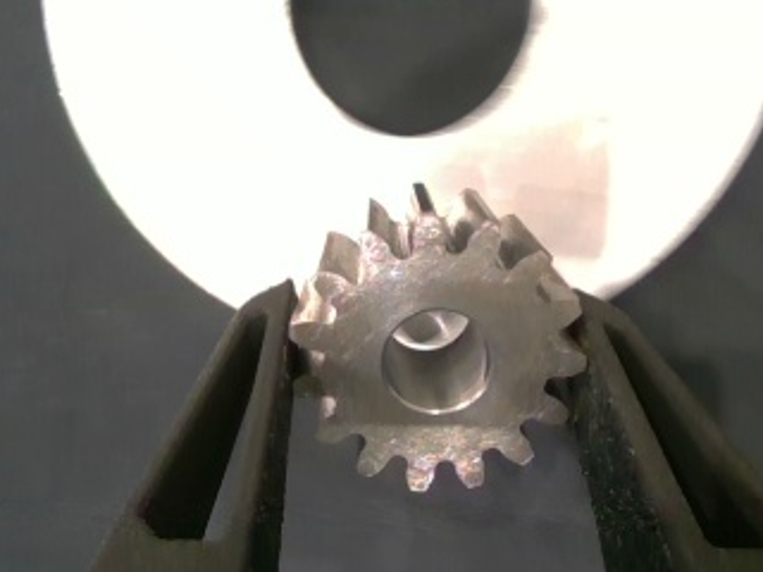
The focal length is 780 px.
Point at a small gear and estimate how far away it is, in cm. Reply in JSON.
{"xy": [463, 363], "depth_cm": 11.6}
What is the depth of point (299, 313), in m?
0.108
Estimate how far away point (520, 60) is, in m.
0.154
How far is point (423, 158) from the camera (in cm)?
15.9
